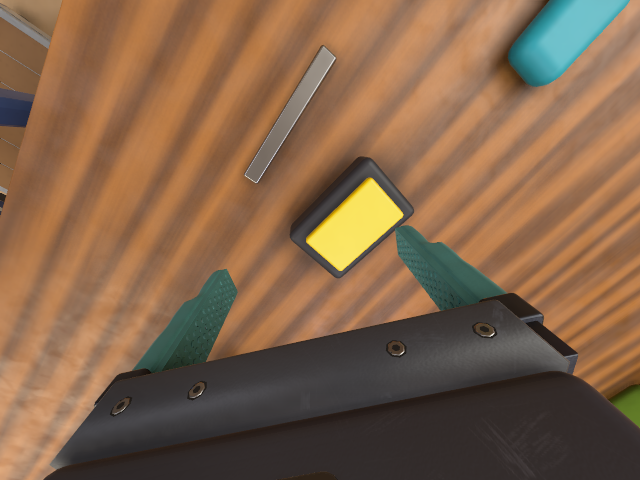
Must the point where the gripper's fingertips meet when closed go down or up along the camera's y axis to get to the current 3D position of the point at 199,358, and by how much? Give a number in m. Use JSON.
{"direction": "down", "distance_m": 0.040}

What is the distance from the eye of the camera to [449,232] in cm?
33.1

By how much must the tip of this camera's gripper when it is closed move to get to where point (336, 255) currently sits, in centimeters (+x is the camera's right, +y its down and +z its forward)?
(2.4, 0.4, 11.6)

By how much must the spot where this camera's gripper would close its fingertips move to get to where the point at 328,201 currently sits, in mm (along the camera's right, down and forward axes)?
(14, -57, 104)

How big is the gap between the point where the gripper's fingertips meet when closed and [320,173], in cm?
16.6

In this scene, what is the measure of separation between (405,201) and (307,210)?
0.378ft

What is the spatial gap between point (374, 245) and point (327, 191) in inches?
3.40

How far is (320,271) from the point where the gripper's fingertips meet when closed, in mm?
190

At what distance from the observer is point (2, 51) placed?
0.69 m

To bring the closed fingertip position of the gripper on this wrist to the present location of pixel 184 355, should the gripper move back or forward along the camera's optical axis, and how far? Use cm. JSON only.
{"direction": "back", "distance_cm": 5.5}

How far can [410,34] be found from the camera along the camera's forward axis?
0.24 meters

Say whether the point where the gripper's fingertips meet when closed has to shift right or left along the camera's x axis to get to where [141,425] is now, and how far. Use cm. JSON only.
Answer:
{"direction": "left", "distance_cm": 3.6}

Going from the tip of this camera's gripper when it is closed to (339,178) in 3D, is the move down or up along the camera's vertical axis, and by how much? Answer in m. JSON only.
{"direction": "up", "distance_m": 0.086}

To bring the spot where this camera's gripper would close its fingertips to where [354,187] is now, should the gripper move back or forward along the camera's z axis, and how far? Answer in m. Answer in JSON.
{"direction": "forward", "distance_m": 0.099}

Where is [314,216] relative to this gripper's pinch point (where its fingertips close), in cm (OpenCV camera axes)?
(-0.1, -4.1, 10.9)

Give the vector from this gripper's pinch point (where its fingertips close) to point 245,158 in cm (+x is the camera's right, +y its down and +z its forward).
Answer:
(-8.4, -11.1, 12.2)

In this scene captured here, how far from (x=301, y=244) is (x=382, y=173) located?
12.1cm

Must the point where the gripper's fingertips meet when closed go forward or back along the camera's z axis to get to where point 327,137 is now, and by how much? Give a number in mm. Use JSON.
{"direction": "forward", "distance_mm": 120}

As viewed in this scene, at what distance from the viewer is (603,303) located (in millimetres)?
406

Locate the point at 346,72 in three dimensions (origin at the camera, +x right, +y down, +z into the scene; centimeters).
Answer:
(2.9, -18.1, 24.9)
